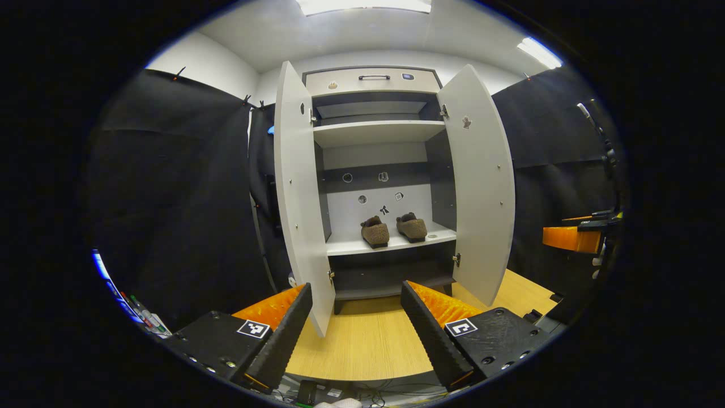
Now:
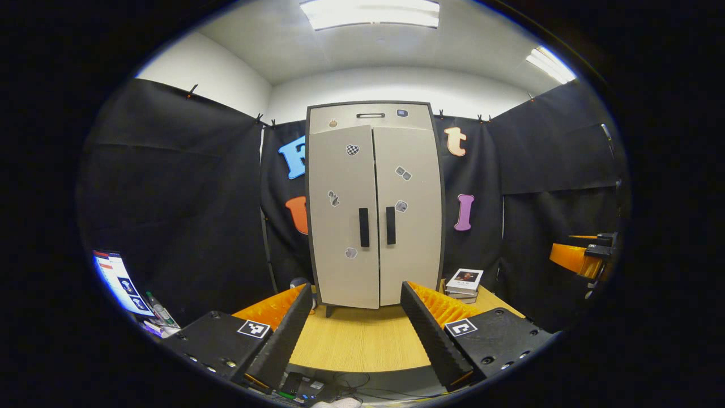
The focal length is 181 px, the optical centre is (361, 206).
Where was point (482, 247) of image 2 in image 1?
hidden
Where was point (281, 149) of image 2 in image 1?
[270, 130]
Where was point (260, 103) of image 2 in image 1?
[248, 87]
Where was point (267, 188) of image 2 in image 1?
[257, 172]
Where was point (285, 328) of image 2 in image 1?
on the gripper
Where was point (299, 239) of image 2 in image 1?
hidden
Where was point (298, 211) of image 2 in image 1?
hidden
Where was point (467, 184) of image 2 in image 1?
hidden
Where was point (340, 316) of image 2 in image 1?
[351, 310]
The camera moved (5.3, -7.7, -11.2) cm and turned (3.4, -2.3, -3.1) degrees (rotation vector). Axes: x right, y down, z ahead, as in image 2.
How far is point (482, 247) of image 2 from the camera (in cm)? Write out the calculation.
In image 1: hidden, so can't triangulate
Depth by eye ≈ 108.2 cm
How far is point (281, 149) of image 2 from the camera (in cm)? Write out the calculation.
In image 1: (270, 130)
Lens distortion: too large to triangulate
Depth by eye ≈ 117.4 cm
